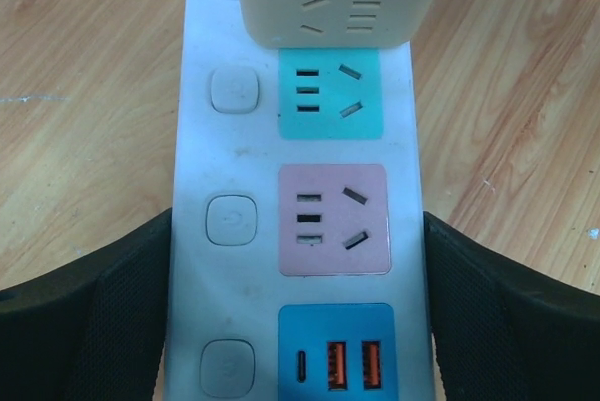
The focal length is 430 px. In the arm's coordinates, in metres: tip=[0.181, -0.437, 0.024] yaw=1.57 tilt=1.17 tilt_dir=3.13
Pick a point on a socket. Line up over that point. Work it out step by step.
Socket: at (332, 196)
Where the gripper would land: (302, 220)
Offset right in the picture ~ 0.008 m
Offset up in the picture ~ 0.003 m
Picture right, in the arm's axes = (cos(yaw), sin(yaw)) = (cos(1.57), sin(1.57)) = (0.001, 1.000)
Picture up, in the arm's axes = (-sin(yaw), cos(yaw)) = (-1.000, 0.001)
Move = offset right * picture right + offset up * picture up = 0.008 * (0.001, 1.000) + 0.003 * (-1.000, 0.001) = (-0.003, 0.008) m
Target = tip + move = (0.181, -0.437) + (-0.003, 0.008) = (0.178, -0.429) m
Length of the move = sqrt((-0.003)**2 + 0.008**2) = 0.009 m
Lined up before moving (within 0.02 m)? 0.009 < 0.02, so yes
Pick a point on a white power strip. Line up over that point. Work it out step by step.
White power strip: at (298, 319)
Where the gripper would land: (302, 220)
Offset right in the picture ~ -0.001 m
Offset up in the picture ~ -0.032 m
Picture right, in the arm's axes = (cos(yaw), sin(yaw)) = (cos(1.57), sin(1.57)) = (0.001, 1.000)
Picture up, in the arm's axes = (-sin(yaw), cos(yaw)) = (-1.000, 0.001)
Move = offset right * picture right + offset up * picture up = -0.001 * (0.001, 1.000) + (-0.032) * (-1.000, 0.001) = (0.032, -0.001) m
Target = tip + move = (0.181, -0.437) + (0.032, -0.001) = (0.213, -0.438) m
Length of the move = sqrt(0.032**2 + (-0.001)**2) = 0.032 m
Lined up before moving (within 0.02 m)? 0.032 >= 0.02, so no
